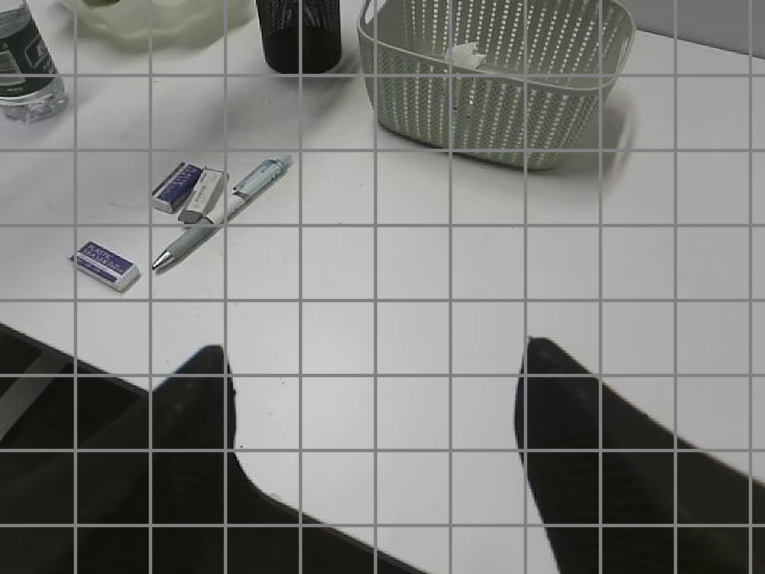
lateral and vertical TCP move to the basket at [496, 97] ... right: 9.2 cm, up: 0.7 cm
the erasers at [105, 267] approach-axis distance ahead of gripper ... 27.4 cm
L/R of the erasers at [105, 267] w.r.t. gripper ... left
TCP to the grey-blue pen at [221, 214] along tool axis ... 32.1 cm
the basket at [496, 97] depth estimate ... 42.9 cm
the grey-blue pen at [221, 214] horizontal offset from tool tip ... left: 11.3 cm
